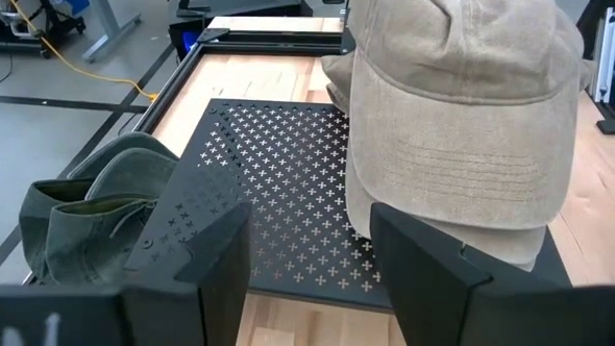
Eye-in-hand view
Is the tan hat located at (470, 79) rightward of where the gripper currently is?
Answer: Yes
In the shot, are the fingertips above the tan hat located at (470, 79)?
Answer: No
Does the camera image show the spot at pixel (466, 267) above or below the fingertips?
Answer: Below
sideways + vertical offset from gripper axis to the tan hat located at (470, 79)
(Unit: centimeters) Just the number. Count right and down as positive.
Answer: 10.1, -3.3
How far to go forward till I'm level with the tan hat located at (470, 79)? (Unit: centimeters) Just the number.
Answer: 10.8
